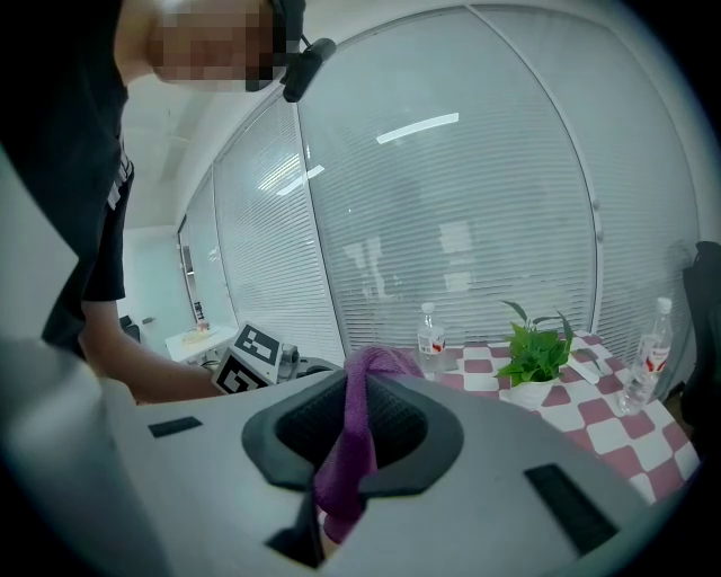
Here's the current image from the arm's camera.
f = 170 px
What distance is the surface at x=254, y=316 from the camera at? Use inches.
45.1
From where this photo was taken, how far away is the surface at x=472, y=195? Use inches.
18.3
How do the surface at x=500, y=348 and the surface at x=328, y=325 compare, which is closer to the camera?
surface at x=500, y=348
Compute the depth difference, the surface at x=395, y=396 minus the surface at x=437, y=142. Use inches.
-15.4
